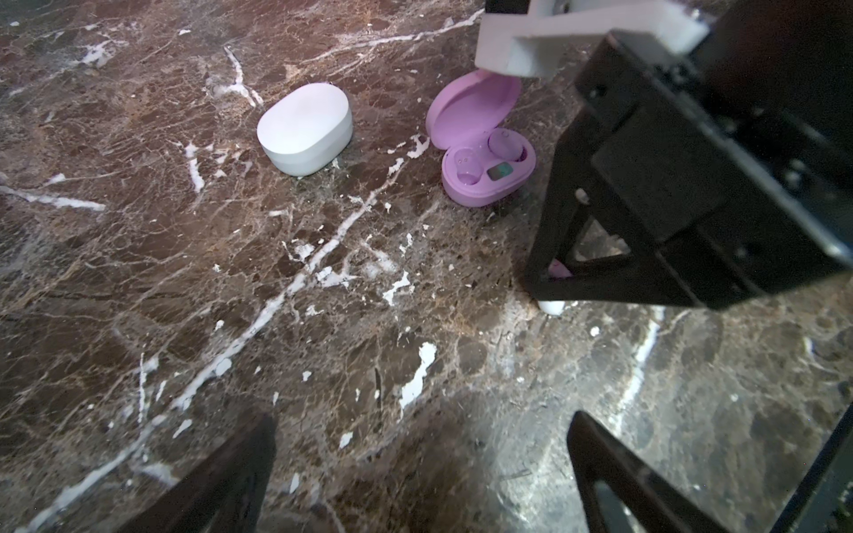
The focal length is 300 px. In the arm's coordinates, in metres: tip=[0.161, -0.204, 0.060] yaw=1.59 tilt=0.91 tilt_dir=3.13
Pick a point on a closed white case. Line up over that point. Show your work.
Closed white case: at (304, 129)
Spot straight below the gripper: (411, 423)
Offset right in the picture: about -0.063 m
Offset up in the picture: about 0.145 m
Picture right, in the arm's axes = (cos(yaw), sin(yaw)) = (cos(1.59), sin(1.59)) = (-0.019, 1.000)
Picture up, in the arm's axes = (-sin(yaw), cos(yaw)) = (-1.000, -0.019)
Move = offset right * picture right + offset up * picture up = -0.063 * (-0.019, 1.000) + 0.145 * (-1.000, -0.019) = (-0.144, -0.066) m
Target = tip + move = (0.161, -0.204) + (-0.144, -0.066) = (0.017, -0.270) m
Length of the move = sqrt((-0.144)^2 + (-0.066)^2) = 0.158 m
Lined up to begin with (within 0.02 m)? 0.158 >= 0.02, so no
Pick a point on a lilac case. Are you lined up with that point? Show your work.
Lilac case: at (489, 170)
Spot straight below the gripper: (411, 423)
Offset right in the picture: about 0.045 m
Offset up in the picture: about 0.124 m
Picture right, in the arm's axes = (cos(yaw), sin(yaw)) = (cos(1.59), sin(1.59)) = (-0.019, 1.000)
Picture up, in the arm's axes = (-sin(yaw), cos(yaw)) = (-1.000, -0.019)
Move = offset right * picture right + offset up * picture up = 0.045 * (-0.019, 1.000) + 0.124 * (-1.000, -0.019) = (-0.125, 0.043) m
Target = tip + move = (0.161, -0.204) + (-0.125, 0.043) = (0.036, -0.161) m
Length of the move = sqrt((-0.125)^2 + 0.043^2) = 0.132 m
Lined up (within 0.02 m)? 0.132 >= 0.02, so no
